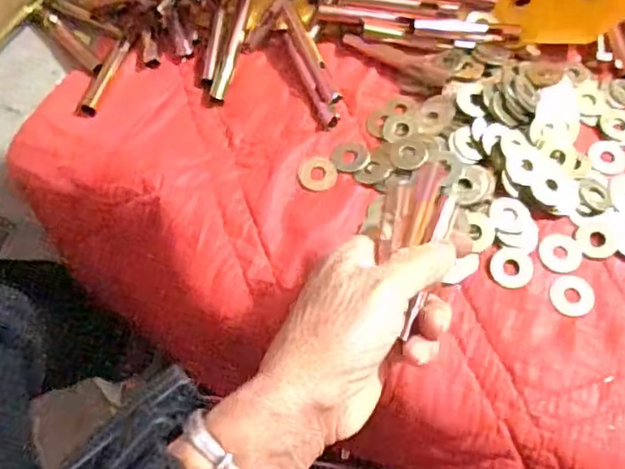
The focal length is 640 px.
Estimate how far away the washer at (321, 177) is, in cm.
40.9
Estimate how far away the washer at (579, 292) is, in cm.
37.8
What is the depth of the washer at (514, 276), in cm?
38.3
